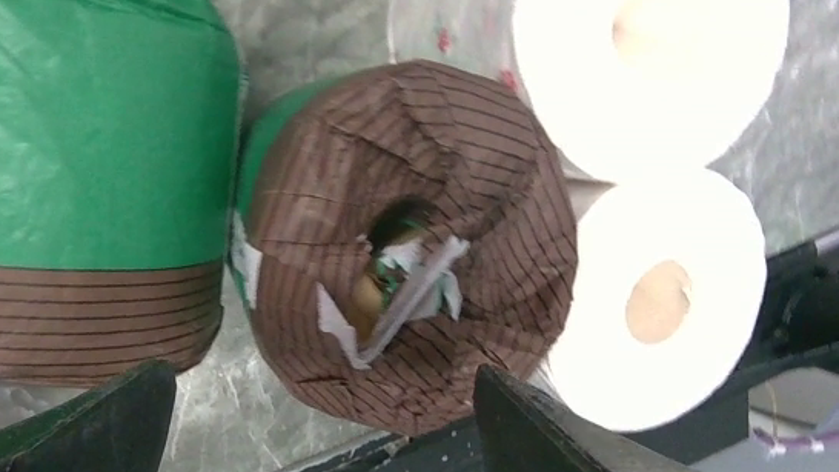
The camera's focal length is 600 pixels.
If this photo were rotated a full 360 degrees, would the brown-wrapped roll at (406, 223) end up to the right or left of the green plastic-wrapped roll at (56, 71)? right
If only the right half of the picture were kept, would the green plastic-wrapped roll at (56, 71) be cropped out? yes
